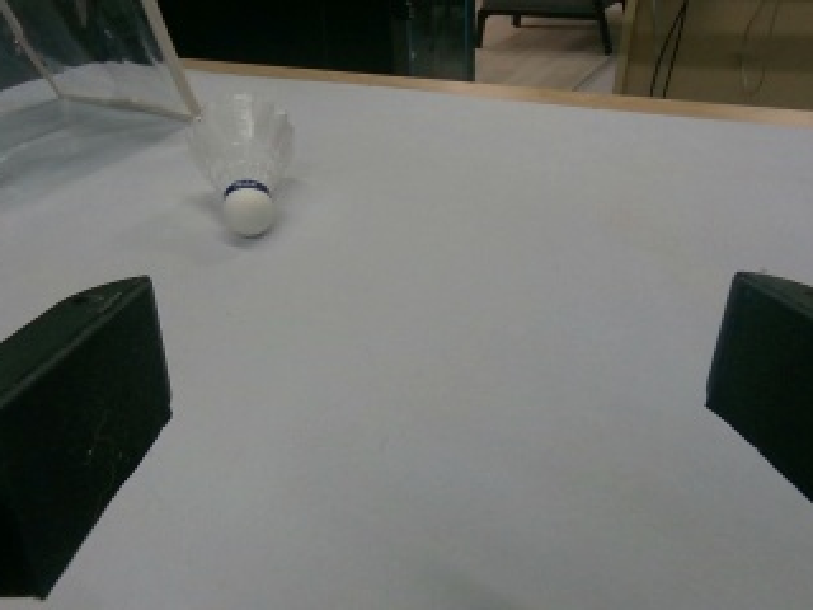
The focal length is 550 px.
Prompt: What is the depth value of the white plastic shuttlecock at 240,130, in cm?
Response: 30.4 centimeters.

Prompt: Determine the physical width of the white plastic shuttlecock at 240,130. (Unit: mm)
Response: 53 millimeters.

